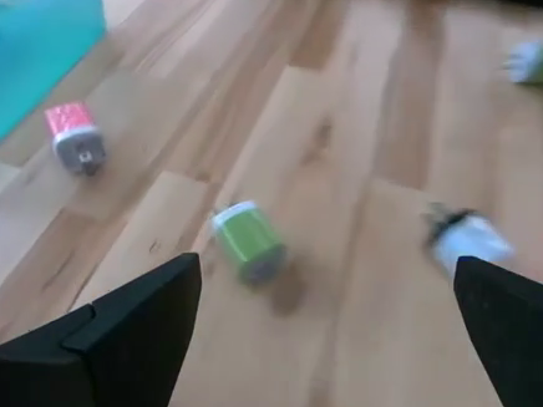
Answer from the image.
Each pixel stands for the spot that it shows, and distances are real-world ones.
The straight-line distance between pixel (46,4) and pixel (387,208) is 0.285 metres.
Seen from the camera, pixel (382,364) lies at a depth of 0.206 metres.
The segment joining pixel (244,131) and pixel (382,364) has a length of 0.188 metres.
Subtracting the depth of pixel (60,331) from that of pixel (244,131) gives 0.240 metres.
The depth at pixel (473,84) is 0.349 metres.
From where the picture was taken, pixel (46,4) is about 0.301 metres away.
